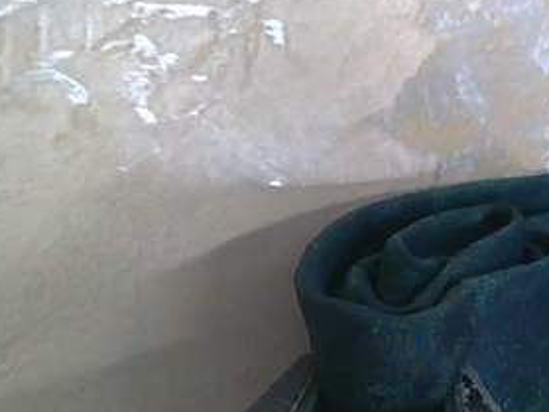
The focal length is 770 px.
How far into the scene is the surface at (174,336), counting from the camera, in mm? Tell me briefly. About 162mm from the camera.
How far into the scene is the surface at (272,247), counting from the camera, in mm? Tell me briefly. About 167mm from the camera.
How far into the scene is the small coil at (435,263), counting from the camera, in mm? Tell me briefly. About 138mm from the camera.
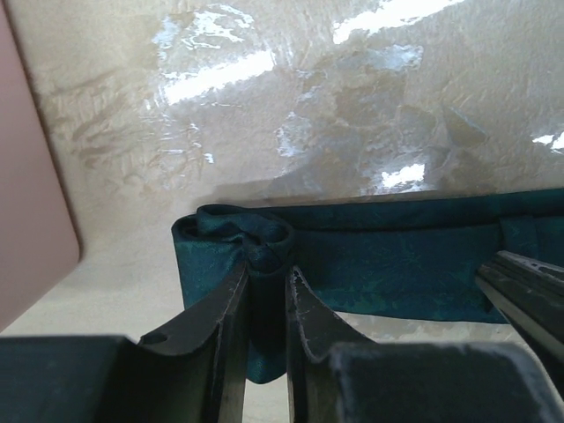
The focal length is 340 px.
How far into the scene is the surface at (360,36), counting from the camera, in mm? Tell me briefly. About 134mm from the camera.
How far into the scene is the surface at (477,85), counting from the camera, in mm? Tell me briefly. About 133mm from the camera.
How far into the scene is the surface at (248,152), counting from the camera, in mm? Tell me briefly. About 162mm from the camera.
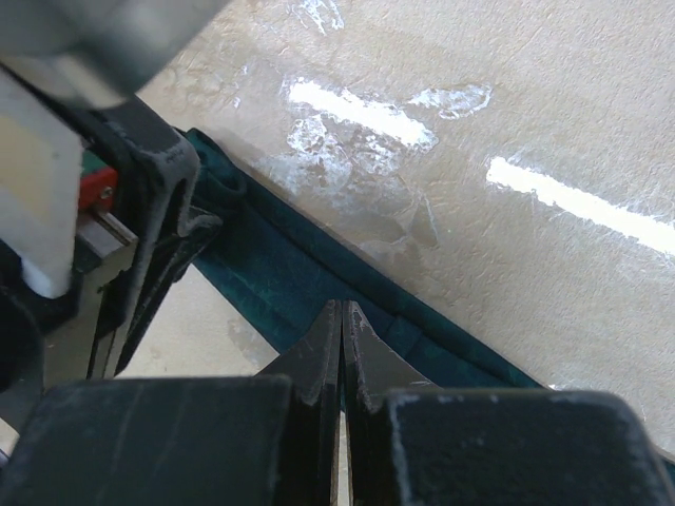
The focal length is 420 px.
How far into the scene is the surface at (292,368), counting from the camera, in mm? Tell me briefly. About 85mm from the camera.
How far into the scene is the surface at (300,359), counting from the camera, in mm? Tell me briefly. About 90mm from the camera.
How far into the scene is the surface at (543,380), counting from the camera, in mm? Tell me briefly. About 171mm from the camera.
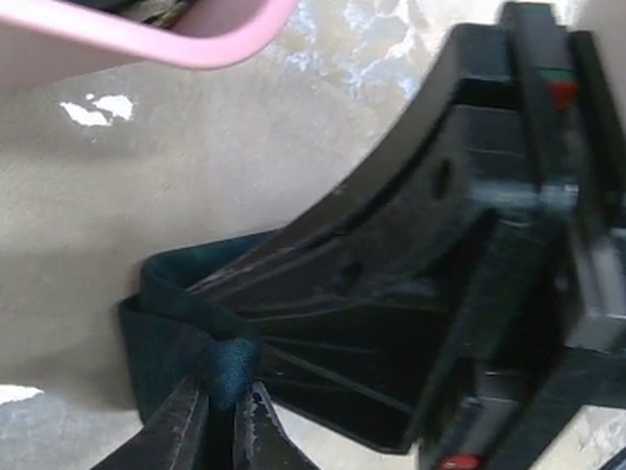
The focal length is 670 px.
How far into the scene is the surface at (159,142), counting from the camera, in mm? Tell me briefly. About 206mm from the camera.
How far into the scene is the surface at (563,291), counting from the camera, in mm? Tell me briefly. About 113mm from the camera.
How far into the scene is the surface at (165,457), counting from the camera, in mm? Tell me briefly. About 92mm from the camera.
